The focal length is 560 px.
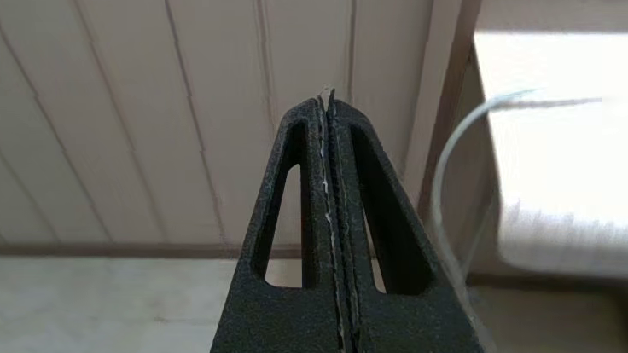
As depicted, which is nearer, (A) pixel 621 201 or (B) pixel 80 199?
(A) pixel 621 201

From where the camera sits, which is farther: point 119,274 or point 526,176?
point 119,274

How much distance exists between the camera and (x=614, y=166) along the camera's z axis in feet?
1.410

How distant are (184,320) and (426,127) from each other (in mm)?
636

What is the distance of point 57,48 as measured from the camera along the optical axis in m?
0.746

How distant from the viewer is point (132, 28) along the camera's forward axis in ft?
2.371

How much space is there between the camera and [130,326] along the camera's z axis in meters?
1.066

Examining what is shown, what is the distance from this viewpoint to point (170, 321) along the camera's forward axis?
107.2cm

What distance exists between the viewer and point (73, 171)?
3.140 ft

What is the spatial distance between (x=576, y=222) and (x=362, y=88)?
0.443m

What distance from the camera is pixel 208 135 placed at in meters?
0.890

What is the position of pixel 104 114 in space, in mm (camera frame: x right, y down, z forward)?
(-330, -97, 848)

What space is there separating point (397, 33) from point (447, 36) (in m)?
0.187

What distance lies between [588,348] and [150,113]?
2.966 feet

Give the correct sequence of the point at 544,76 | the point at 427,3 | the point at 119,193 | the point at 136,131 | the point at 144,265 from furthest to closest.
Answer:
the point at 144,265 > the point at 119,193 > the point at 136,131 > the point at 427,3 > the point at 544,76

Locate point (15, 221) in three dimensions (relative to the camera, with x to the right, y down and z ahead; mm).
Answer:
(-596, 90, 1075)

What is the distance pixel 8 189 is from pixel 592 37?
0.964 m

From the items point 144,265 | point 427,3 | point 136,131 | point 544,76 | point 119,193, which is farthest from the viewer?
point 144,265

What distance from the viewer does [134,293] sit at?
1107 mm

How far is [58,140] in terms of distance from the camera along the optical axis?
893 mm

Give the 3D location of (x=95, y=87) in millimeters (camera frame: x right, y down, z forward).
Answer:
(-327, -133, 803)

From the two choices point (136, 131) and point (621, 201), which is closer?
point (621, 201)

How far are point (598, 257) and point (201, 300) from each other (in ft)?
2.700
